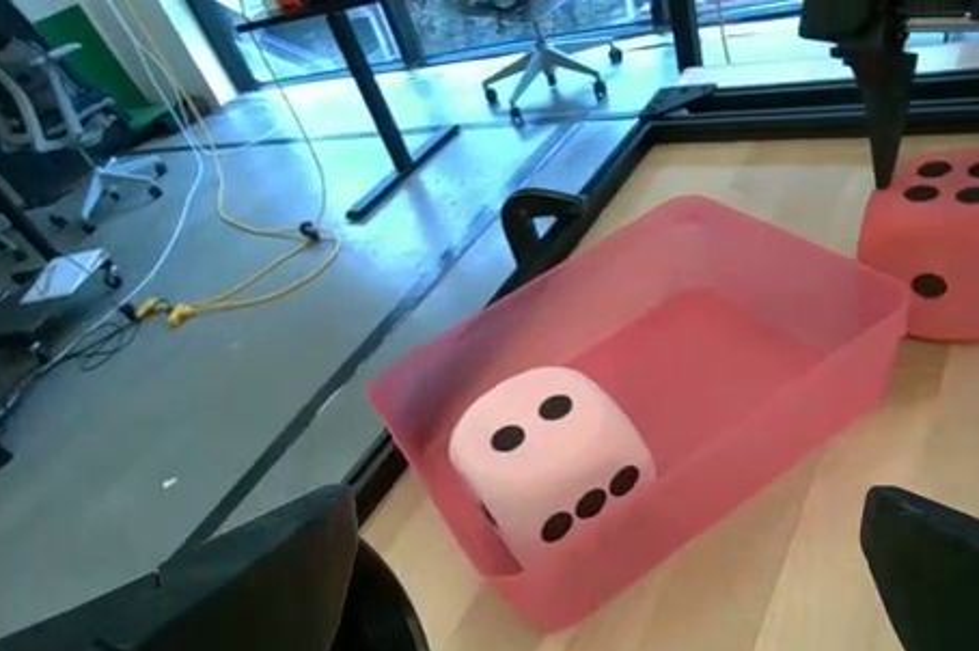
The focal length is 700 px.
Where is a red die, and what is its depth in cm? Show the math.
Location: (949, 227)
Endpoints: (927, 337), (966, 152)
Size in the image = √((966 − 927)² + (337 − 152)²) = 189 px
Real size ≈ 10.3 cm
Depth = focal length × real size ÷ size in the image = 700 × 10.3 ÷ 189 = 38.1 cm
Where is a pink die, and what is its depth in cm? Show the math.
Location: (553, 460)
Endpoints: (482, 501), (620, 409)
Size in the image = √((620 − 482)² + (501 − 409)²) = 166 px
Real size ≈ 7.8 cm
Depth = focal length × real size ÷ size in the image = 700 × 7.8 ÷ 166 = 32.9 cm
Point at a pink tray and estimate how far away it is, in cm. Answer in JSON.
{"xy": [734, 330], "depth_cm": 46.3}
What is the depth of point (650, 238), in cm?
47.7
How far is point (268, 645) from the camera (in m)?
0.081
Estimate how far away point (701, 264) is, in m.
0.497
